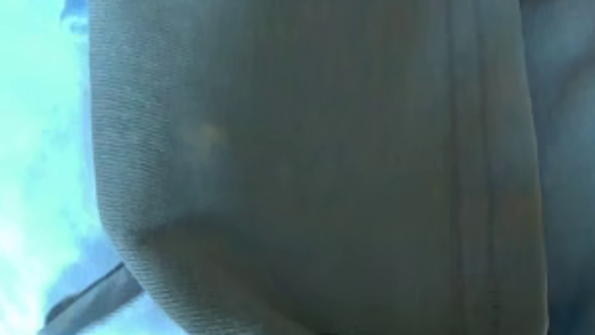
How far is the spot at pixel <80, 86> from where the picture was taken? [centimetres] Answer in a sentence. The camera is 21.4 cm from the spot at pixel <80, 86>.
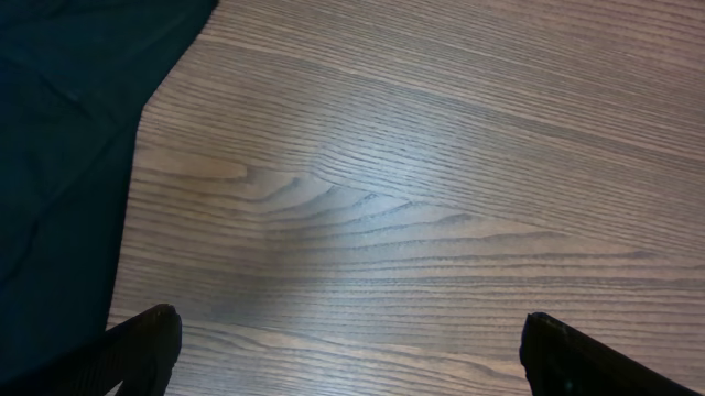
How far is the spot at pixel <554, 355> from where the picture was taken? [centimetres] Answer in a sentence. The camera is 8.1 cm from the spot at pixel <554, 355>.
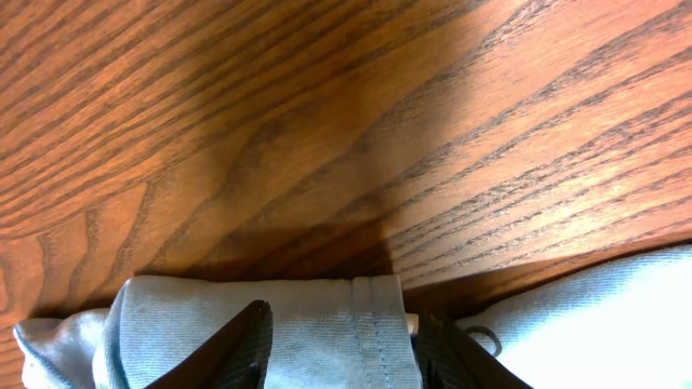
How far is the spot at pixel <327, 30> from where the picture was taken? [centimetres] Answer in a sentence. The camera is 8.8 cm from the spot at pixel <327, 30>.
